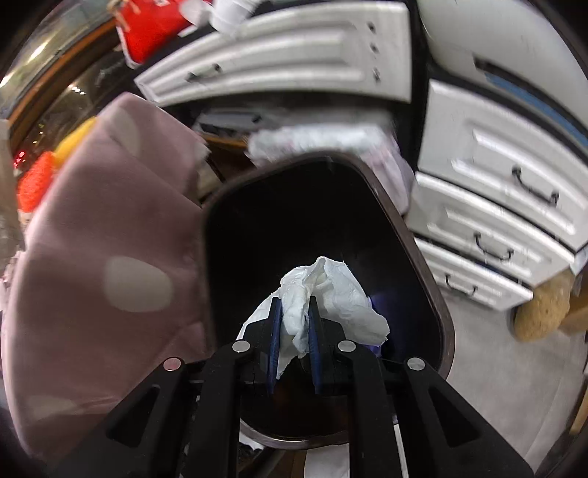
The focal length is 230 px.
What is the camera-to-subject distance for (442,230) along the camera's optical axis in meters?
0.408

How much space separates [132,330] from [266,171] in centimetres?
23.2

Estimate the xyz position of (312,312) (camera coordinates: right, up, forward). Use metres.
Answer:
(0.008, -0.031, 0.105)

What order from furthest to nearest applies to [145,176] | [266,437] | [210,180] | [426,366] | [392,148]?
1. [210,180]
2. [392,148]
3. [145,176]
4. [266,437]
5. [426,366]

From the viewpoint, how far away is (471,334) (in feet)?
1.684

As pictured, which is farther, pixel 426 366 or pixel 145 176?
pixel 145 176

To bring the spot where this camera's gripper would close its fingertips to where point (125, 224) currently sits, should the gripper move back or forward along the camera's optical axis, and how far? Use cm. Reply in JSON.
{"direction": "forward", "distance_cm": 3.2}

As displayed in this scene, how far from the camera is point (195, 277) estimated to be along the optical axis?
229 millimetres

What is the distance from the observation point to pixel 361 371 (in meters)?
0.063

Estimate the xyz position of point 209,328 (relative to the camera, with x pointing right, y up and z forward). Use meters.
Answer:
(-0.079, -0.075, 0.188)

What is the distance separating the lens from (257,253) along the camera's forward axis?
383 millimetres

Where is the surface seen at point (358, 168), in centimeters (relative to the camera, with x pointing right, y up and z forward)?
(7.0, 8.6, 23.2)

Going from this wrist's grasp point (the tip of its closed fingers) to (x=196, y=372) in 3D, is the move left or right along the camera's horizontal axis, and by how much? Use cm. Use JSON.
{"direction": "left", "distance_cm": 3.8}

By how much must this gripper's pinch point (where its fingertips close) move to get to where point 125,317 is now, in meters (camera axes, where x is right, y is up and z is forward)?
(-0.147, -0.024, 0.017)

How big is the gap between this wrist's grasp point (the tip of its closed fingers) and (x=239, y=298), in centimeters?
17.4

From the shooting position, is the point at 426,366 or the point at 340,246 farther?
the point at 340,246

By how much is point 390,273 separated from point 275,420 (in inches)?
7.86

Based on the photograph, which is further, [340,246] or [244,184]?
[340,246]

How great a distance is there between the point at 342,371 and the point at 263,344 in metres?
0.033

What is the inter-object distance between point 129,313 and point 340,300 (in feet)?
0.569

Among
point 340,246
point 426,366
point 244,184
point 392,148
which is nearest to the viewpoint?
point 426,366

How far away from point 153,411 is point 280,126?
53.5cm

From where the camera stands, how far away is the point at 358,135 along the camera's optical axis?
0.328m

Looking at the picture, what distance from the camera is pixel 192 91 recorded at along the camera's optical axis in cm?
41.0

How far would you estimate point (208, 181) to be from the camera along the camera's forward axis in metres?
0.957

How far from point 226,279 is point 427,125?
0.353 metres

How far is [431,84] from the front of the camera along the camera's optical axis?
19.5cm
